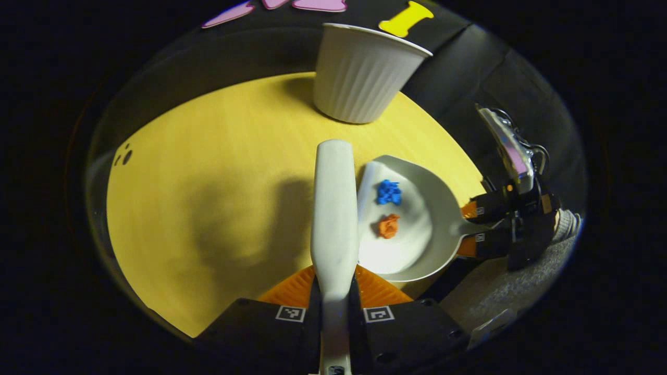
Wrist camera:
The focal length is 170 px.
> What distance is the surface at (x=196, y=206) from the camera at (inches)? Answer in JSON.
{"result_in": 7.4}
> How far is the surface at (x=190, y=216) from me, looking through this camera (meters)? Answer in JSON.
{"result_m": 0.179}
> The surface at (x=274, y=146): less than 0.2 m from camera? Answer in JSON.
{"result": false}
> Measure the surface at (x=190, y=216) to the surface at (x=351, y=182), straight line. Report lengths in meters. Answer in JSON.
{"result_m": 0.239}
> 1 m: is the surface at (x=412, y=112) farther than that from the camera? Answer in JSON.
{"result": false}
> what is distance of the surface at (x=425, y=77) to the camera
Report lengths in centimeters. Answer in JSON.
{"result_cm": 46.5}
